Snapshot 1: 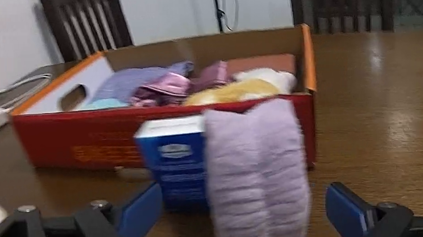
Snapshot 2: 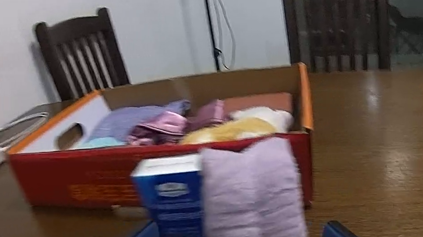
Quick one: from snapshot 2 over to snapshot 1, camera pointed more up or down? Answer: Down.
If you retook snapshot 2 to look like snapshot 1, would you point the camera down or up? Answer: Down.
